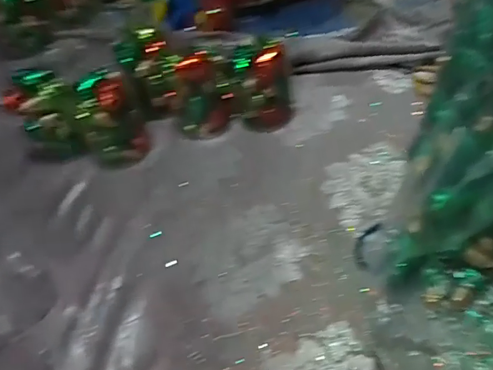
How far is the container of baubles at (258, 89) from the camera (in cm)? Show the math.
Edge pixels: (255, 37), (271, 131)
Real size: about 18.0 cm
Apparent size = sqrt((271 - 255)^2 + (131 - 37)^2) = 95 px
Focal length: about 440 px
Distance from the camera = focal length * real size / apparent size = 440 * 18.0 / 95 = 83.4 cm
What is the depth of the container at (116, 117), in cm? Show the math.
Edge pixels: (88, 73), (129, 164)
Real size: about 19.0 cm
Apparent size = sqrt((129 - 88)^2 + (164 - 73)^2) = 100 px
Distance from the camera = focal length * real size / apparent size = 440 * 19.0 / 100 = 83.6 cm
